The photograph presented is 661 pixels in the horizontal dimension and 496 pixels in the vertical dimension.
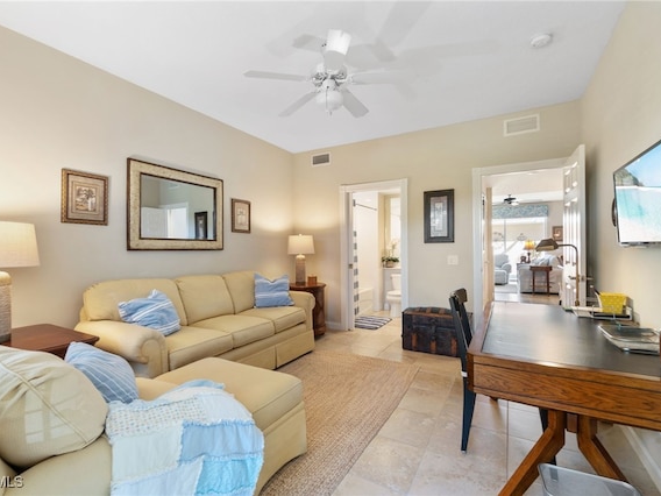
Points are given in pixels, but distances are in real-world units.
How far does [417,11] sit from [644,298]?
2.23 meters

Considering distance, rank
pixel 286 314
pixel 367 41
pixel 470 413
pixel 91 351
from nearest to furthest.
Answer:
pixel 91 351 < pixel 470 413 < pixel 367 41 < pixel 286 314

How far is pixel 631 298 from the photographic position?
83.6 inches

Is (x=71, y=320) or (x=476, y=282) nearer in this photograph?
(x=71, y=320)

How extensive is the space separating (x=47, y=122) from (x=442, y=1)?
295 centimetres

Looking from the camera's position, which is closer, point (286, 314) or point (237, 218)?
point (286, 314)

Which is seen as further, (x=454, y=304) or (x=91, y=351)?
(x=454, y=304)

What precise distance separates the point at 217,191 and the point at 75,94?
156 cm

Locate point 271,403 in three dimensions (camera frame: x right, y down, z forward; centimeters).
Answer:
(-31, 81, 162)

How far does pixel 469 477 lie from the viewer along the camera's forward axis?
5.67 feet

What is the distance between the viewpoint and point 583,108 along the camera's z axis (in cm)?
333

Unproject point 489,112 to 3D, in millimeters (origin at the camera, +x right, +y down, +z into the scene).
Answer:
(1823, -1565, 3719)

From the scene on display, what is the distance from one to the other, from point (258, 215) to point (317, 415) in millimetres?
2855

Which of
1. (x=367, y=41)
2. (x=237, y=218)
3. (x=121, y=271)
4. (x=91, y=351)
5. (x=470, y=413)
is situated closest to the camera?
(x=91, y=351)

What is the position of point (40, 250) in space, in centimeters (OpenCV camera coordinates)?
(-220, 2, 226)

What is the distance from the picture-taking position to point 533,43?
246 centimetres

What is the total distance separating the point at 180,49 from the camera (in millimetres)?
2382

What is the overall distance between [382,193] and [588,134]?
3.61 meters

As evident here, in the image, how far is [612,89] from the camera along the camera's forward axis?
2.44m

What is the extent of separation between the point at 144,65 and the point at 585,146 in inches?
166

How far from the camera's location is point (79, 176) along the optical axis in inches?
97.5

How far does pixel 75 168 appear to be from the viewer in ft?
8.09

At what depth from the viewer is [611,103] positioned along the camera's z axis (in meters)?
2.48
